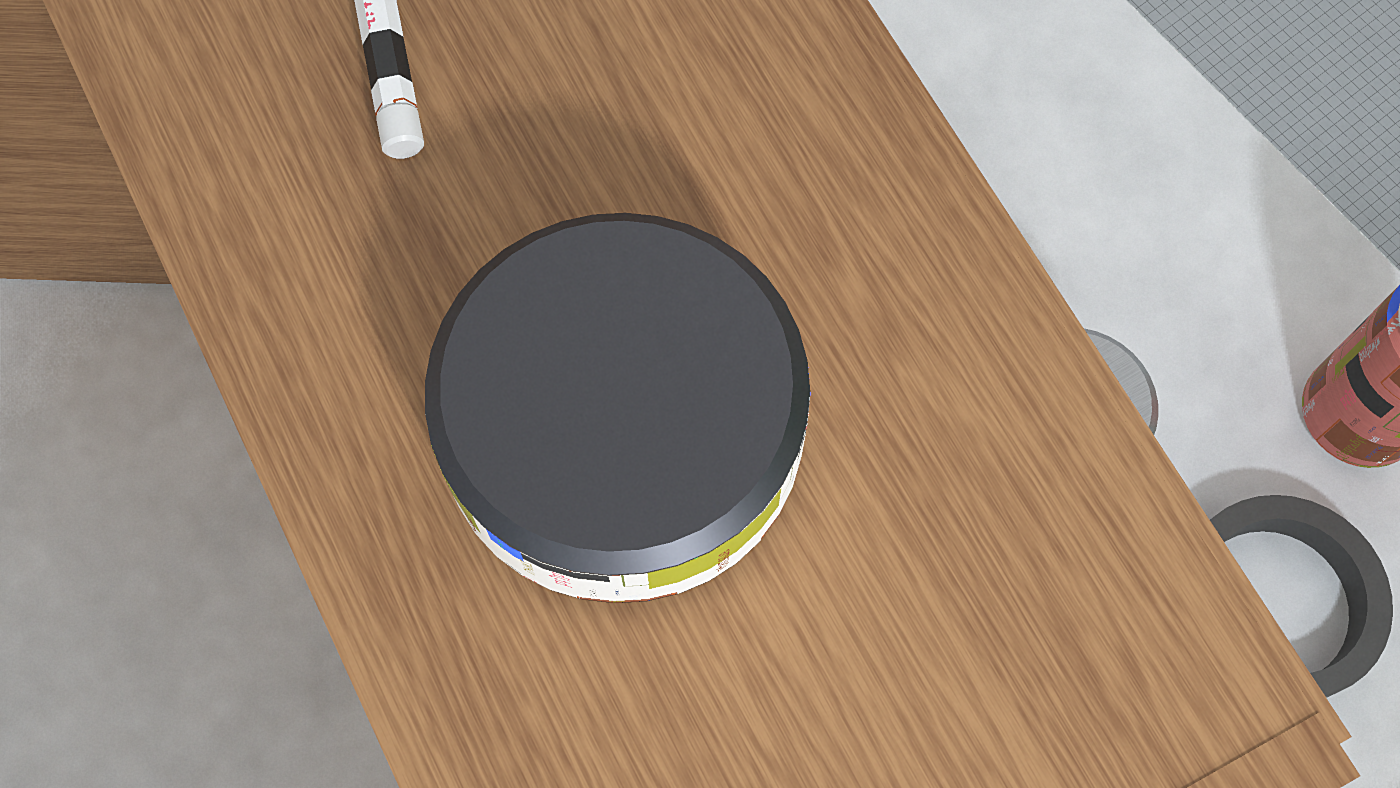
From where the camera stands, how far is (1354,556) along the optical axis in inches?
31.00

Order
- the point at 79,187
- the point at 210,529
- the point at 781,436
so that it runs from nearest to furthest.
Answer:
the point at 781,436, the point at 79,187, the point at 210,529

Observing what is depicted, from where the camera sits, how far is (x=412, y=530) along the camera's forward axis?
37.9cm

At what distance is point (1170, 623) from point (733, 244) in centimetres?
13.8

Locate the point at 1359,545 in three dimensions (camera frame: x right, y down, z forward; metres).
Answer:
(0.320, 0.074, 0.789)

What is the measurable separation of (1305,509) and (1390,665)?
0.086 m

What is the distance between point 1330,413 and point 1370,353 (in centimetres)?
6.0

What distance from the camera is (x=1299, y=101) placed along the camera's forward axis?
1.849 meters

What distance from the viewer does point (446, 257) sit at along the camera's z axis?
1.322 ft

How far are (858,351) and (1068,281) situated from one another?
19.60 inches

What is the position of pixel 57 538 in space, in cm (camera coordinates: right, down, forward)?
(-32.2, 7.3, 81.6)

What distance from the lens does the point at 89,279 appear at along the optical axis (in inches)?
33.79

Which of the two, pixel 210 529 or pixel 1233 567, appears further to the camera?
pixel 210 529

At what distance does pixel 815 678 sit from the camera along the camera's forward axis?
1.204ft

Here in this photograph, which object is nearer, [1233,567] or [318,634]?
[1233,567]

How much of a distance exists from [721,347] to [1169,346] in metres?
0.550

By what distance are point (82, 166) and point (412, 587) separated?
446 millimetres

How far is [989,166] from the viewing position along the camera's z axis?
887 mm

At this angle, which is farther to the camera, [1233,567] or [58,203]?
[58,203]

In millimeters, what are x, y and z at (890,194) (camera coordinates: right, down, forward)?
(48, -50, 409)

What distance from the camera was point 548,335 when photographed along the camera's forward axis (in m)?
0.358

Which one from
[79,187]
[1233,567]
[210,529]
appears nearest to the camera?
[1233,567]

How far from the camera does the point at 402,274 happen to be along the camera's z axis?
0.401m
